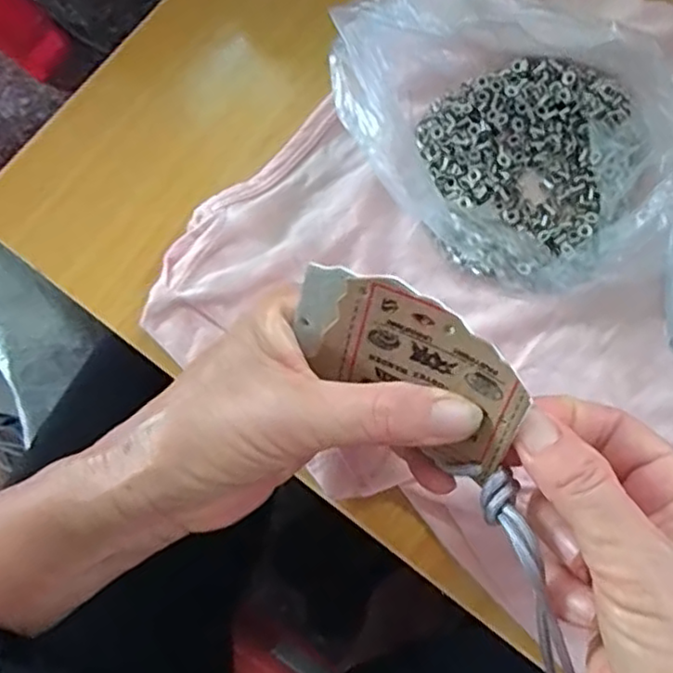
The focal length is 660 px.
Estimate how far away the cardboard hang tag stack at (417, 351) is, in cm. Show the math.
Edges: (302, 282), (514, 439)
Actual size ≈ 8.8 cm
Size in pixels = √((514 − 302)² + (439 − 282)²) = 264 px
Depth = focal length × actual size / size in pixels = 660 × 8.8 / 264 = 22.0 cm
